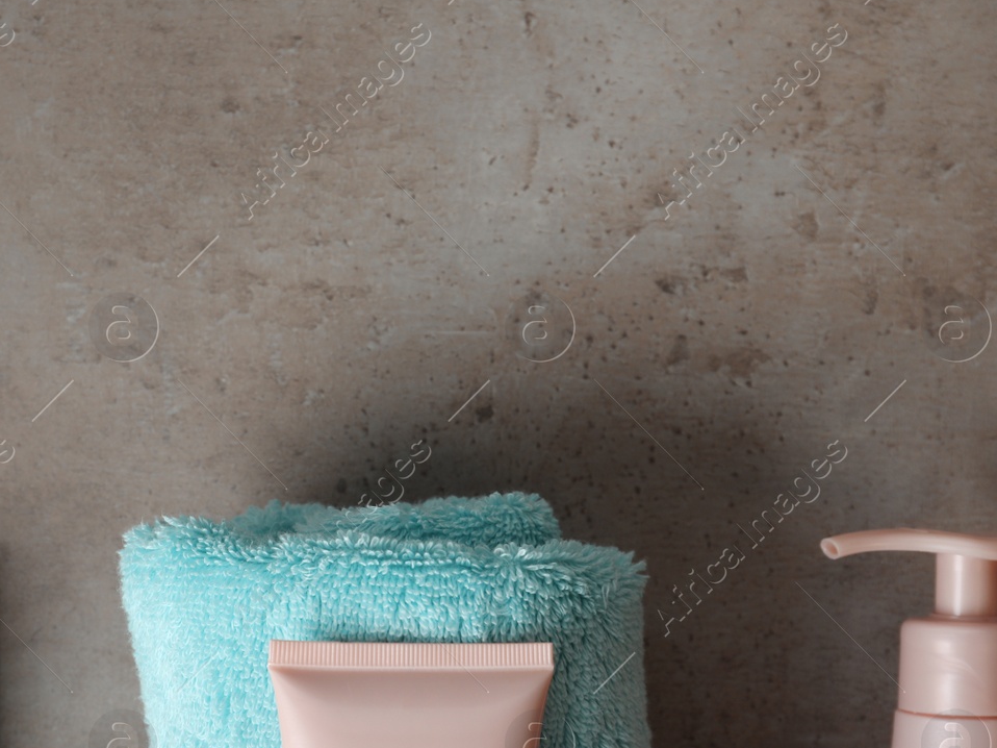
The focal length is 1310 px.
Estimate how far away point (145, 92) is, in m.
0.353
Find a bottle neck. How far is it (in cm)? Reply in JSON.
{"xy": [965, 667], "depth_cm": 30.3}
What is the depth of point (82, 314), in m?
0.357
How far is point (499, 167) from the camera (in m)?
0.352
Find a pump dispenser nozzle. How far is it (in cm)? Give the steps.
Pixel: (959, 624)
Endpoints: (922, 529), (994, 716)
Size in the image = sqrt((994 - 922)^2 + (716 - 529)^2) = 200 px
Actual size: about 4.7 cm
Distance from the camera = focal length * actual size / size in the image = 1310 * 4.7 / 200 = 30.8 cm
